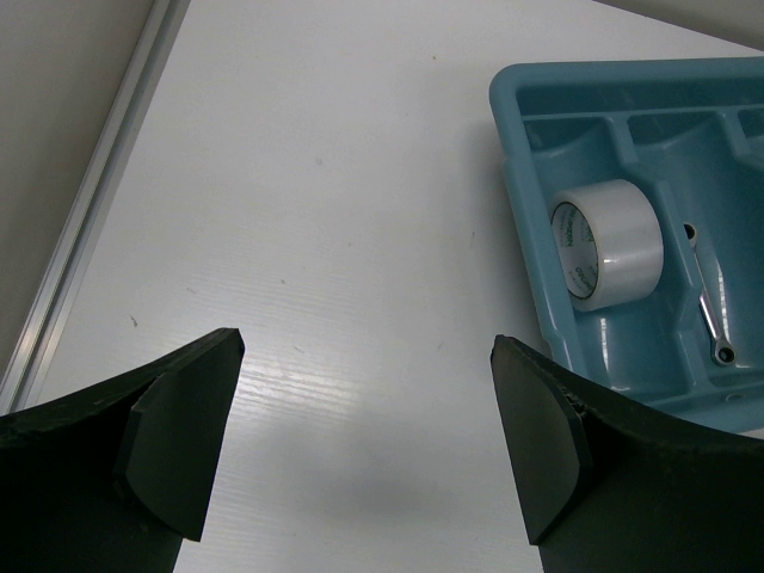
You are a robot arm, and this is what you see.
Prompt: Is a leftward sweep from the image centre the one that risks meeting the tape roll at column 605, row 229?
Response: No.

Prompt: Where should a robot be, left or right of the wrench at column 722, row 352, to pull it away from the side edge of the picture it's nearest?
Response: Left.

Prompt: Suppose each object is pasted where the other one was. Is the wrench at column 722, row 352 now to the left or right of the tape roll at column 605, row 229?
Response: Left.

